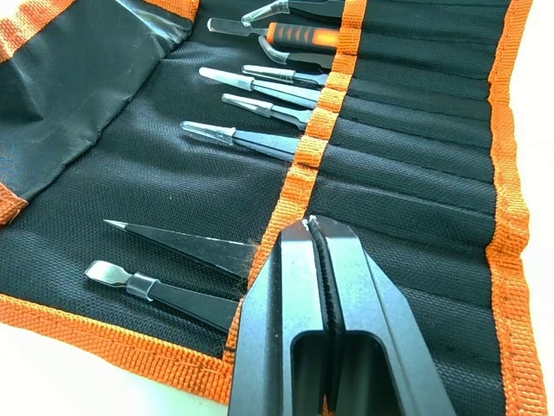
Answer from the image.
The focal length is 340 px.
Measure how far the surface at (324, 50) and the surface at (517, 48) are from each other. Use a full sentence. In the real scene, the surface at (324, 50) and the surface at (517, 48) are separated by 8.0cm, point to point.
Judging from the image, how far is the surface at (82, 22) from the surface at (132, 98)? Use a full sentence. As the crow flies, the surface at (82, 22) to the surface at (132, 98) is 4.2cm.
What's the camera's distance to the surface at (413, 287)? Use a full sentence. The distance from the camera to the surface at (413, 287) comes out to 10.0cm.
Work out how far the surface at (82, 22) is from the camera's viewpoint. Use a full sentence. The estimated depth of the surface at (82, 22) from the camera is 15.2cm.
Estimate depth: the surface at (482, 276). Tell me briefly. From the lens, the surface at (482, 276) is about 10.1cm away.
